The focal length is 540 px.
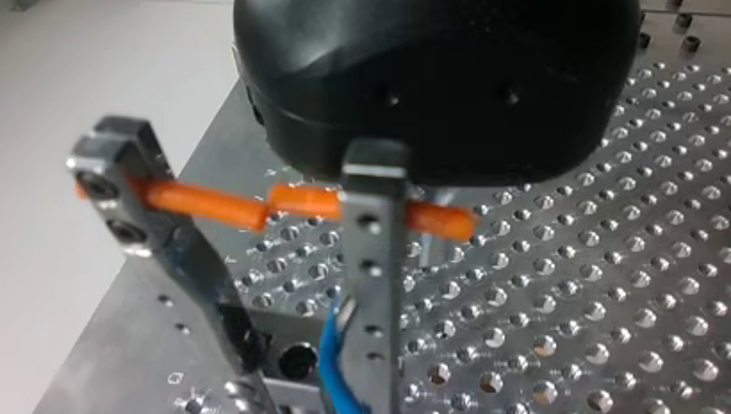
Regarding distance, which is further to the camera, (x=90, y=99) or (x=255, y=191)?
(x=90, y=99)

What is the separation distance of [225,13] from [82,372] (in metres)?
1.762

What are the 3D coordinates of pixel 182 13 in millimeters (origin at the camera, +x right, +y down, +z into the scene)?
(-601, -636, 1815)

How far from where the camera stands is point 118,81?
1.583m

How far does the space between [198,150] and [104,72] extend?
1512 mm

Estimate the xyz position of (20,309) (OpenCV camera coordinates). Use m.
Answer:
(-0.676, 0.201, 1.072)

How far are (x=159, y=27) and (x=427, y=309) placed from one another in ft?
5.846

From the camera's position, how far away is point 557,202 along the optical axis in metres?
0.269

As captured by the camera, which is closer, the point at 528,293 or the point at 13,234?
the point at 528,293

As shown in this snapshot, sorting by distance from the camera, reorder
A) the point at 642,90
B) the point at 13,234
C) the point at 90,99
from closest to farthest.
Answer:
the point at 642,90 → the point at 13,234 → the point at 90,99

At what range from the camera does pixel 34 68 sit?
164.4 cm

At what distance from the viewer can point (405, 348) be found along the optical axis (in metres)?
0.221

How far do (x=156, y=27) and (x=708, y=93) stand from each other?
175.7cm

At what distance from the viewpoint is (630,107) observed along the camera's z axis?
315 millimetres

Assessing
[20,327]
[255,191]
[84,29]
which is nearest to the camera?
[255,191]

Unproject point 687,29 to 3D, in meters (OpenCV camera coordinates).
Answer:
(0.217, -0.120, 0.366)

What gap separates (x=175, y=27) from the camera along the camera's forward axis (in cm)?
175.4

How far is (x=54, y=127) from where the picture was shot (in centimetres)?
145.8

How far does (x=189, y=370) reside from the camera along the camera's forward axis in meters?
0.221

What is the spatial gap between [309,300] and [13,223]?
1.245 metres

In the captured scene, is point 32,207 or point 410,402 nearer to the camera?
point 410,402

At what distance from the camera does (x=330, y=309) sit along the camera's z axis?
23.6cm

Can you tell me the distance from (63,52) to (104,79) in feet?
0.752
